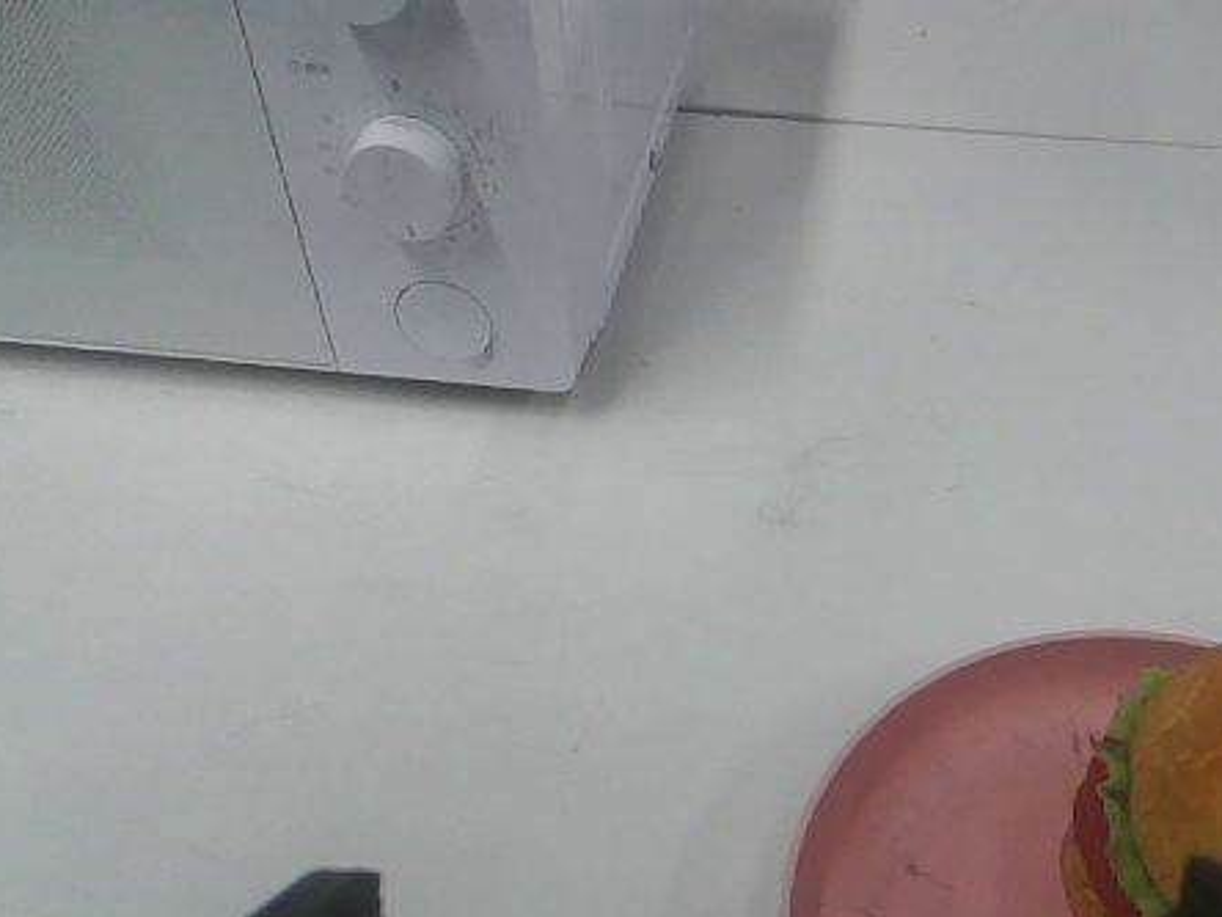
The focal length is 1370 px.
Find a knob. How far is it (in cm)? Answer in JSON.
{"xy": [405, 180], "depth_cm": 44.6}
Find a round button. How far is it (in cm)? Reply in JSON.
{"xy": [441, 318], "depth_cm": 50.8}
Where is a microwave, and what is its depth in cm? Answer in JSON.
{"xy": [326, 185], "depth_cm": 47.2}
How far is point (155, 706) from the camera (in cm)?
44.7
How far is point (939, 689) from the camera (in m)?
0.426
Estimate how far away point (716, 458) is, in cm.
53.0
